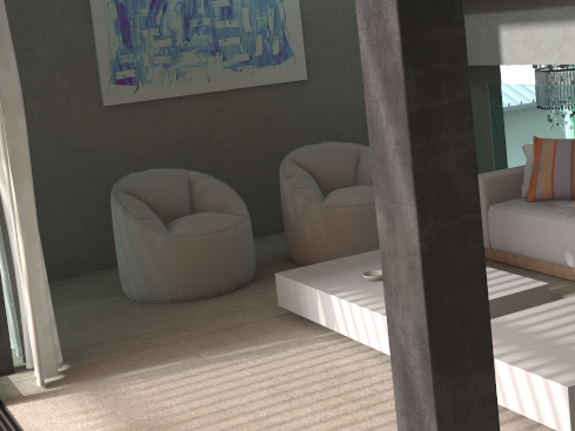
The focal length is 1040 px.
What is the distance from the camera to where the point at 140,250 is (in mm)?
6807

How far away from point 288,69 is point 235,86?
49cm

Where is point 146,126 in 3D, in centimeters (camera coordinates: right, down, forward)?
(-108, -69, 805)

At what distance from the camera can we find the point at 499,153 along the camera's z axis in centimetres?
938

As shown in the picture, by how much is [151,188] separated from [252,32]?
71.5 inches

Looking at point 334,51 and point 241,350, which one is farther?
point 334,51

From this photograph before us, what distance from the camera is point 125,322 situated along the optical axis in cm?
653

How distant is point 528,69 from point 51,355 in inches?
231

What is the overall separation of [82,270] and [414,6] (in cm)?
671

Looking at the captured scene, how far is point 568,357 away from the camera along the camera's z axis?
4.26 metres

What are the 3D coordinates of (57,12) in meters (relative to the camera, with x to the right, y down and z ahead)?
(-1.68, -1.49, 7.65)

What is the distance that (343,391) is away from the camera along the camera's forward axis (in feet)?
16.1

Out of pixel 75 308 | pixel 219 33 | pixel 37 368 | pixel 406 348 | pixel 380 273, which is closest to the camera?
pixel 406 348

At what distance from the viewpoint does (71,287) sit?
762cm

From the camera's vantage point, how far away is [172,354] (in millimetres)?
5786

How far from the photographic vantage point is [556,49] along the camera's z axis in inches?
301

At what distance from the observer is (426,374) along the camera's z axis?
5.37 feet

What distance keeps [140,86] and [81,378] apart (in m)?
3.01

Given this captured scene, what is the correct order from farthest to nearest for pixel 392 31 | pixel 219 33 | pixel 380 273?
1. pixel 219 33
2. pixel 380 273
3. pixel 392 31

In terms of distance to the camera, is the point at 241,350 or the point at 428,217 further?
the point at 241,350

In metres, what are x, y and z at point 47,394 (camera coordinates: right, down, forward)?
(-1.19, 0.89, 5.39)

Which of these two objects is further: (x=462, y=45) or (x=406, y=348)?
(x=406, y=348)

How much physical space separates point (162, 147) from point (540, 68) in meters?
3.53
